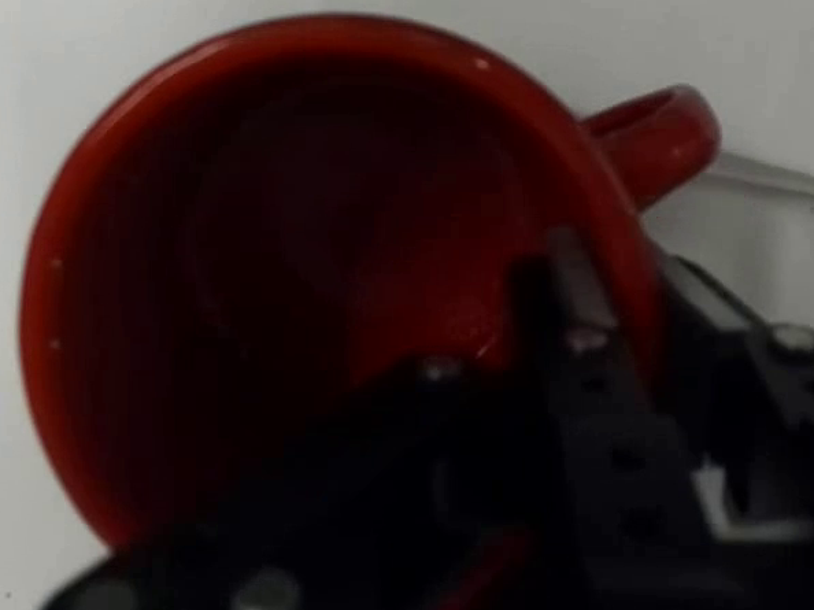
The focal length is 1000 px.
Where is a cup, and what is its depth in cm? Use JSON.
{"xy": [280, 266], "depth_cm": 20.6}
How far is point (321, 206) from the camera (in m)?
0.204
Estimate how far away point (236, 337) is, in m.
0.205
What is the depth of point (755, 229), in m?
0.241
